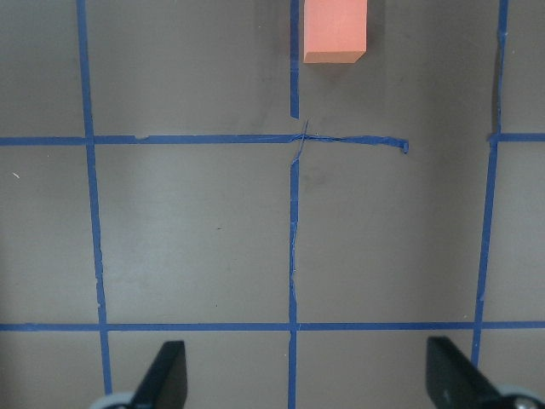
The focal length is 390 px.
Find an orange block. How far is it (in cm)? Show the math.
Position in the image: (335, 23)
Endpoints: (304, 31), (365, 31)
Apparent size = 365 - 304 = 61 px
Real size ≈ 6.1 cm
Distance = focal length * real size / apparent size = 390 * 6.1 / 61 = 39.0 cm
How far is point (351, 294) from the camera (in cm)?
50.6
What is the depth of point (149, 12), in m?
0.448
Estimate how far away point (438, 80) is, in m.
0.461
